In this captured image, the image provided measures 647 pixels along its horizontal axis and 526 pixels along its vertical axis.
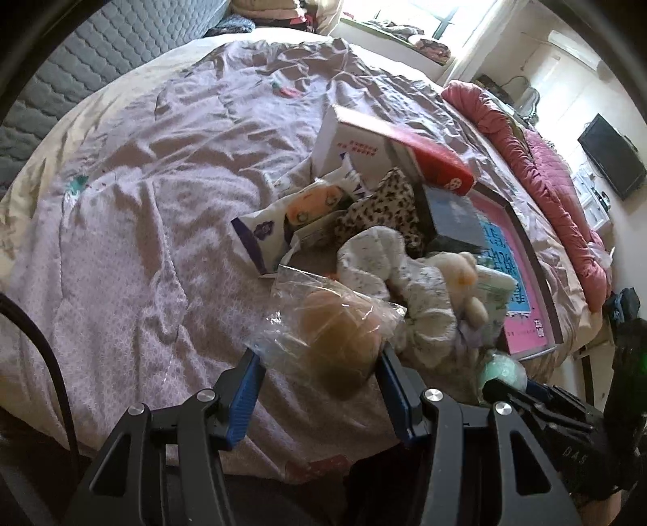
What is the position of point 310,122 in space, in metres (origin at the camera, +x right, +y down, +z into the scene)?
(-0.016, -0.247, 0.325)

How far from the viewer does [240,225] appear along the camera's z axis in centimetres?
17.4

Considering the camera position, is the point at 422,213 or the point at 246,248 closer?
the point at 246,248

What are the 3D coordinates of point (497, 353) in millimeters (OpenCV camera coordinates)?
(154, 62, 170)

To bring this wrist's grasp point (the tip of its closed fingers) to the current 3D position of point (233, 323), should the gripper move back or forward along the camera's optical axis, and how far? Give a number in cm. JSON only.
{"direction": "forward", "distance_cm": 2.7}

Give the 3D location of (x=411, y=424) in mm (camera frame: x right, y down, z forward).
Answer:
(28, 44, 65)

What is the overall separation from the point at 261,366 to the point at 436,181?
25.2 centimetres

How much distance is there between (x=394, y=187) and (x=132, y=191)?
9.12 inches

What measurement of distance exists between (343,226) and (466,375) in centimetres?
17.6

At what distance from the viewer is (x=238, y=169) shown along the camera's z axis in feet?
0.764

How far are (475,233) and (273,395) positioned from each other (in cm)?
23.6

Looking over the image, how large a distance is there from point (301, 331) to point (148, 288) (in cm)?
12.4

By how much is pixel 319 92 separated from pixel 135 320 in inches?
20.03

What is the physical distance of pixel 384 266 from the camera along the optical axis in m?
0.171

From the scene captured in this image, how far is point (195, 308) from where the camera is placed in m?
0.156

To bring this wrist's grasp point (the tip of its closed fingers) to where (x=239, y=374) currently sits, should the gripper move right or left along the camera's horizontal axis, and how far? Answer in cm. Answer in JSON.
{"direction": "left", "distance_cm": 3.1}

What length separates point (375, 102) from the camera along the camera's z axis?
44.6cm

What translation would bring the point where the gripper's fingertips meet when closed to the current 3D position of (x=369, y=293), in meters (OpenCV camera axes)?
(0.032, -0.028, 0.029)

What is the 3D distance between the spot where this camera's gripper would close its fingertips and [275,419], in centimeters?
6.2

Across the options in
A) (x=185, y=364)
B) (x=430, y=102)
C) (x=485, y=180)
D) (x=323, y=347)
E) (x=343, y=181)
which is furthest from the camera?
(x=430, y=102)

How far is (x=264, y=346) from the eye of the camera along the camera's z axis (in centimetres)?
10.5

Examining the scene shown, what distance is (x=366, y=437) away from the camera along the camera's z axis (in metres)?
0.165

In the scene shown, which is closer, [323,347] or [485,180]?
[323,347]

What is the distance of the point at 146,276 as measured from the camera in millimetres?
149

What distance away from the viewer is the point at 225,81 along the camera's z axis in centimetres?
31.6

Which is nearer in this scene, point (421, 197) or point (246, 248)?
point (246, 248)

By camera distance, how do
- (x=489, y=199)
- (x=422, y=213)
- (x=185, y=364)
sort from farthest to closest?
(x=489, y=199) > (x=422, y=213) > (x=185, y=364)
